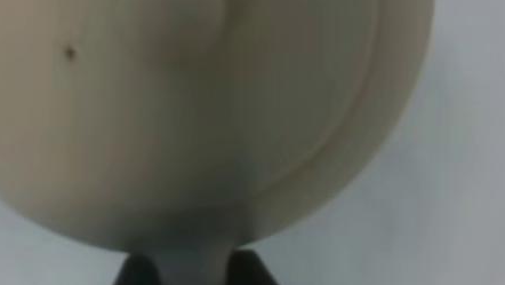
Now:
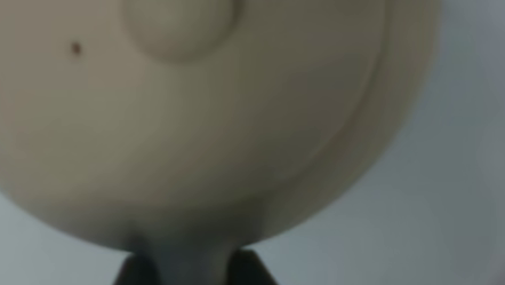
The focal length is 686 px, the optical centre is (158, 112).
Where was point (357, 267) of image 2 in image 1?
out of view
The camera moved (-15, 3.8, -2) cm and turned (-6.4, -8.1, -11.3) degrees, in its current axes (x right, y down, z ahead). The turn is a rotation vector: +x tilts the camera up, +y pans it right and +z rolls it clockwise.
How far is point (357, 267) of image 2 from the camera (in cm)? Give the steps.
Match in image 1: out of view, so can't triangulate
Depth by eye ≈ 25.5 cm
